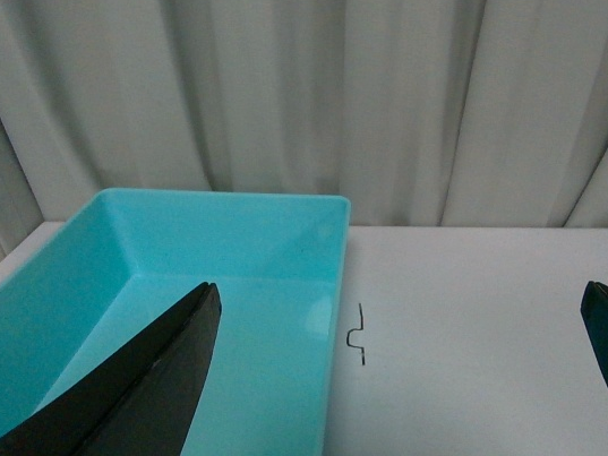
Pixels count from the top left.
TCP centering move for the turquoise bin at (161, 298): left by 0.199 meters and down by 0.247 meters
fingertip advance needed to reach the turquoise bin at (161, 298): 0.258 meters
